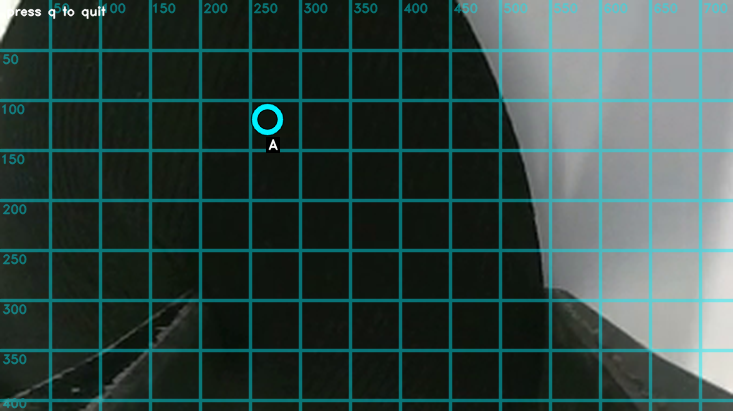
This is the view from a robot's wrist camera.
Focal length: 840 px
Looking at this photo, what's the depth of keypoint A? approx. 135 mm
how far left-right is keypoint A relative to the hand 17 mm to the left
